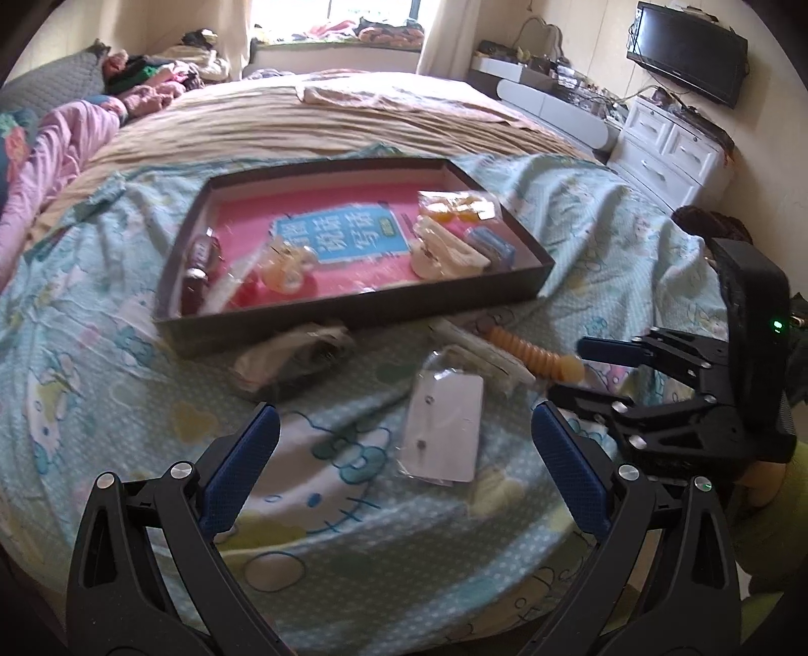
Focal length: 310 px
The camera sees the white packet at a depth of 18.5 centimeters.
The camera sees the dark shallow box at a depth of 19.3 centimeters.
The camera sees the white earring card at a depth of 15.8 centimeters.
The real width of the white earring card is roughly 4.1 centimeters.
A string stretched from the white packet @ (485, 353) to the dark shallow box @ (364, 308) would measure 8.0 centimeters.
